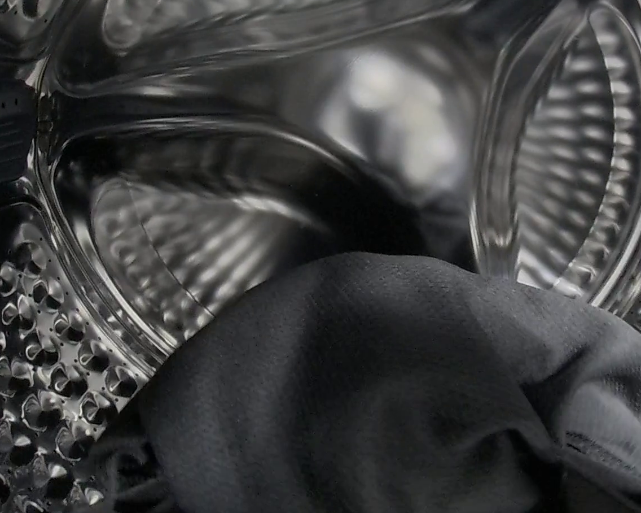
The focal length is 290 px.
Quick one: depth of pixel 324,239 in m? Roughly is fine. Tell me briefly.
Pixel 324,239 is at a depth of 0.17 metres.
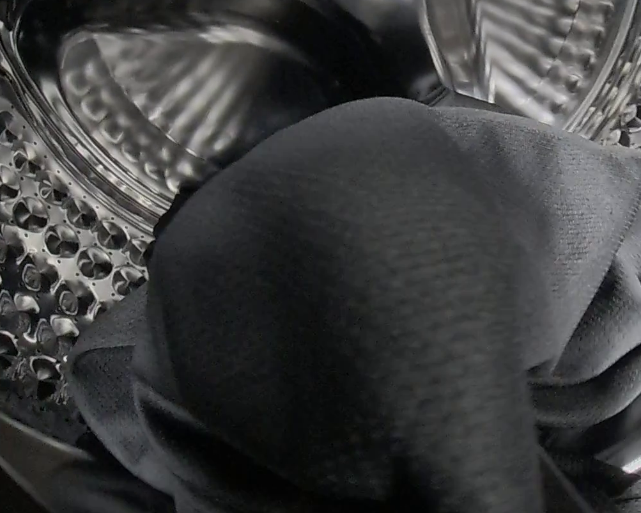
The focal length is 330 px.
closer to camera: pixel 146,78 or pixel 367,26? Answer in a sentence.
Of pixel 146,78 and pixel 367,26, the lower depth value goes to pixel 367,26.
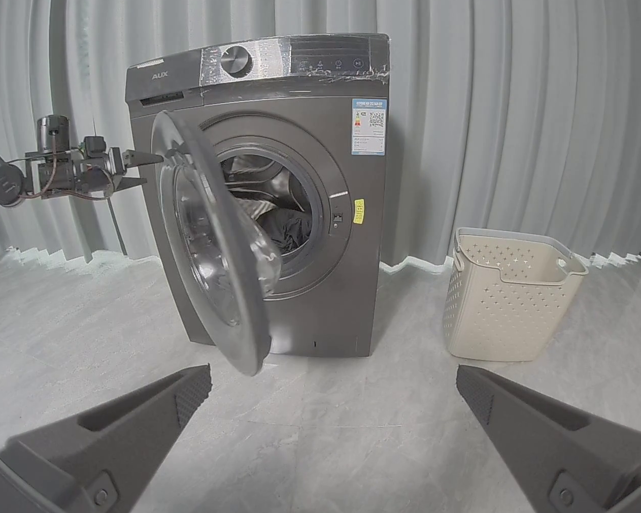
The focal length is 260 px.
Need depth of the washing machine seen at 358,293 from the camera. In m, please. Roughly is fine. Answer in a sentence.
The washing machine seen at 358,293 is at a depth of 0.66 metres.
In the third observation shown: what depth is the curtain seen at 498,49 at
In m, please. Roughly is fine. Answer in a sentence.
The curtain seen at 498,49 has a depth from the camera of 0.73 metres.
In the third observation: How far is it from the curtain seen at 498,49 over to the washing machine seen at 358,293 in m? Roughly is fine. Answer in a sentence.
distance from the curtain seen at 498,49 to the washing machine seen at 358,293 is roughly 1.11 metres
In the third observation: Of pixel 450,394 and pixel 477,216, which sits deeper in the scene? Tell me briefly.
For pixel 450,394 versus pixel 477,216, the deeper object is pixel 477,216.
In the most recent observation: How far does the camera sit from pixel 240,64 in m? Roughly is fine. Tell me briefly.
The range from the camera to pixel 240,64 is 0.41 metres.
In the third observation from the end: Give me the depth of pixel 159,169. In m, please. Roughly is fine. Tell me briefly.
The camera is separated from pixel 159,169 by 0.18 metres.
